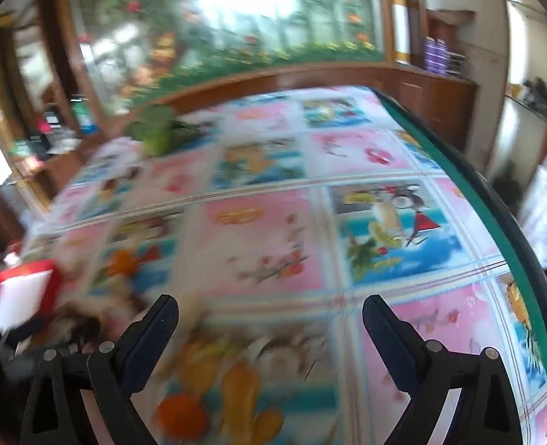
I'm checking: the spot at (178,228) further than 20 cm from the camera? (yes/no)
yes

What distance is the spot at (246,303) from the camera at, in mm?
180

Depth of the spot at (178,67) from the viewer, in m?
1.028

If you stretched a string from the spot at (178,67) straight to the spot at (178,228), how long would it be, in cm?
123.7

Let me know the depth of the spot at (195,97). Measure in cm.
108.3

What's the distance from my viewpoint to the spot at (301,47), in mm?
1005

